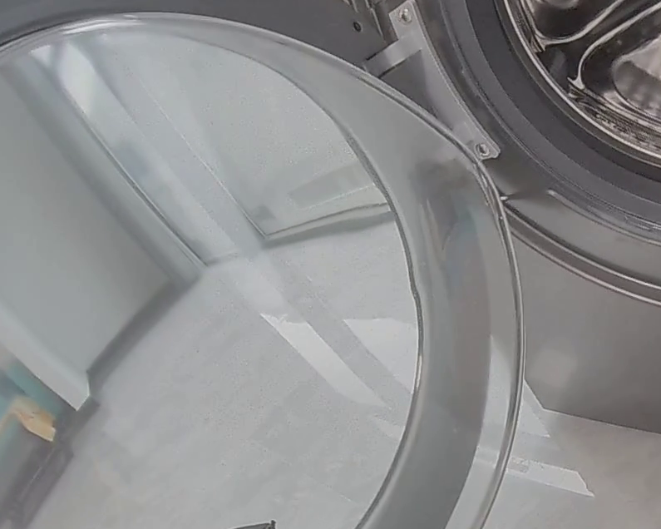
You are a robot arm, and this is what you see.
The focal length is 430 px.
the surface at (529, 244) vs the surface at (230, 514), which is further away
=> My answer is the surface at (230, 514).
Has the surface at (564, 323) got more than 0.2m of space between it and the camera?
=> yes
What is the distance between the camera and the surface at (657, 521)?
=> Somewhere near 0.322m.
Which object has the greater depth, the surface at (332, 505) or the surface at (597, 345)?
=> The surface at (332, 505) is further.
